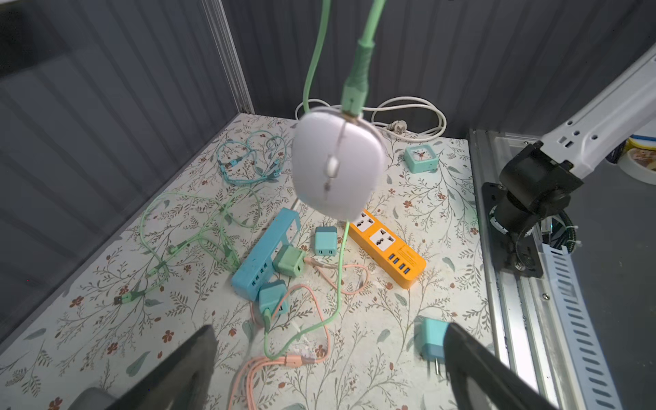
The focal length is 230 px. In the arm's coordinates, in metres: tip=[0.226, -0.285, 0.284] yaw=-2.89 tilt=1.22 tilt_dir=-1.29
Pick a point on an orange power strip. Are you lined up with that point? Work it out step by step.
Orange power strip: at (397, 258)
Where the gripper would land if lowered vertically: (345, 401)
Offset right in the image ≈ 0.095 m
Offset up in the image ≈ 0.171 m
Image right, in the arm's axes = (cos(yaw), sin(yaw)) = (cos(-2.89), sin(-2.89)) = (-0.969, -0.249)
Image up, in the arm's axes = (-sin(yaw), cos(yaw)) = (0.249, -0.969)
Move = offset right · image right + offset up · image up = 0.095 · (-0.969, -0.249) + 0.171 · (0.249, -0.969) = (-0.049, -0.189) m
Target = tip + move = (0.226, -0.285) + (-0.049, -0.189) = (0.177, -0.474) m
Distance to move = √((-0.049)² + (-0.189)²) = 0.195 m
Lined up (within 0.02 m)? 0.195 ≥ 0.02, so no
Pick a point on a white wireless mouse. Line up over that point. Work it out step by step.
White wireless mouse: at (338, 150)
Where the gripper would land if lowered vertically: (345, 401)
Offset right in the image ≈ 0.009 m (as if seen from straight overhead; perspective puts the point's pixel left of the landing spot)
Offset up in the image ≈ 0.066 m
Image right, in the arm's axes = (cos(yaw), sin(yaw)) = (cos(-2.89), sin(-2.89)) = (-0.969, -0.249)
Image up, in the arm's axes = (-sin(yaw), cos(yaw)) = (0.249, -0.969)
Move = offset right · image right + offset up · image up = 0.009 · (-0.969, -0.249) + 0.066 · (0.249, -0.969) = (0.008, -0.066) m
Target = tip + move = (0.226, -0.285) + (0.008, -0.066) = (0.234, -0.351) m
Distance to move = √(0.008² + (-0.066)²) = 0.066 m
Already lined up (within 0.02 m)? 0.066 ≥ 0.02, so no
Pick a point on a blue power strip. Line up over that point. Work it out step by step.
Blue power strip: at (254, 274)
Where the gripper would land if lowered vertically: (345, 401)
Offset right in the image ≈ -0.131 m
Offset up in the image ≈ 0.139 m
Image right, in the arm's axes = (cos(yaw), sin(yaw)) = (cos(-2.89), sin(-2.89)) = (-0.969, -0.249)
Image up, in the arm's axes = (-sin(yaw), cos(yaw)) = (0.249, -0.969)
Move = offset right · image right + offset up · image up = -0.131 · (-0.969, -0.249) + 0.139 · (0.249, -0.969) = (0.162, -0.102) m
Target = tip + move = (0.226, -0.285) + (0.162, -0.102) = (0.388, -0.387) m
Distance to move = √(0.162² + (-0.102)²) = 0.191 m
Already lined up (within 0.02 m)? 0.191 ≥ 0.02, so no
